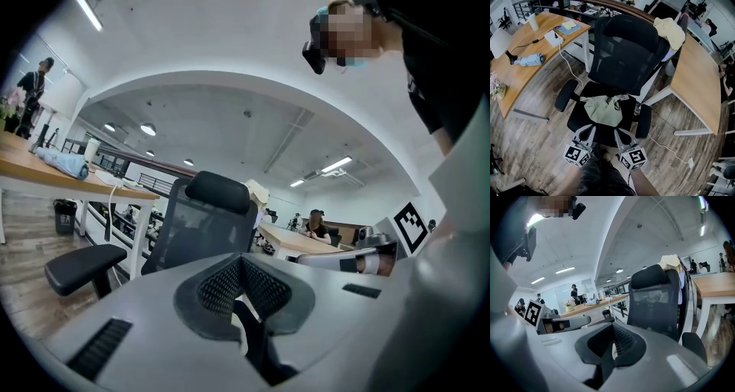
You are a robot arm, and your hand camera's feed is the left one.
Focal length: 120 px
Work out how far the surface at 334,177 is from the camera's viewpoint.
approx. 3.44 meters
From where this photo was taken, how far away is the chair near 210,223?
approx. 0.57 meters
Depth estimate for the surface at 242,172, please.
approx. 6.13 meters
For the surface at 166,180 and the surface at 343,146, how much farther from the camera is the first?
approx. 3.42 meters
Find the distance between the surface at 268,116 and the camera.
approx. 2.78 meters
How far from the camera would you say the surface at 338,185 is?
approx. 4.23 meters
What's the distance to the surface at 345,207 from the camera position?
approx. 3.56 meters
